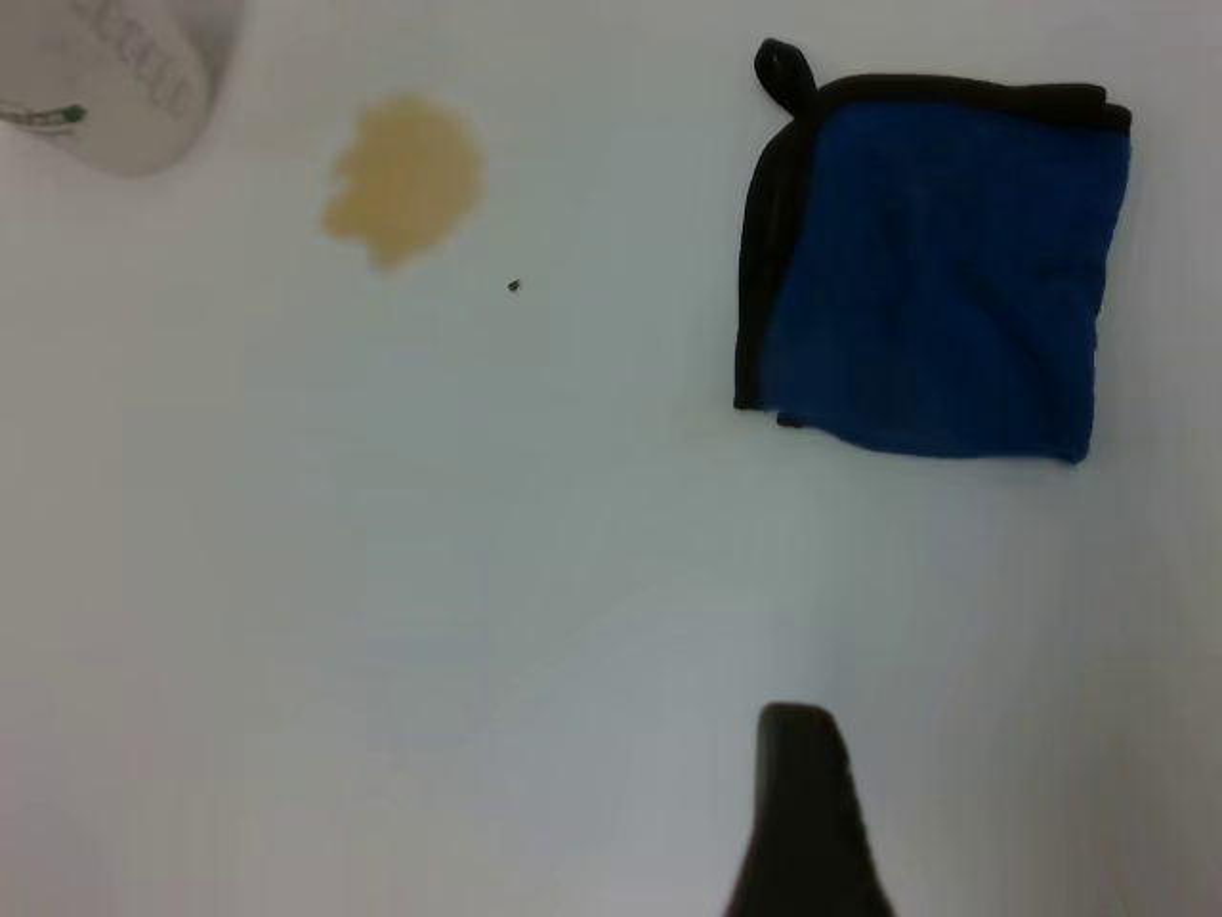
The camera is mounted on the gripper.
- How wide must the gripper open to fit around the rag at pixel (948, 266)?
- 11.0 cm.
- How far is it from the rag at pixel (948, 266) over to the stain at pixel (401, 176)?
- 18.6 cm.
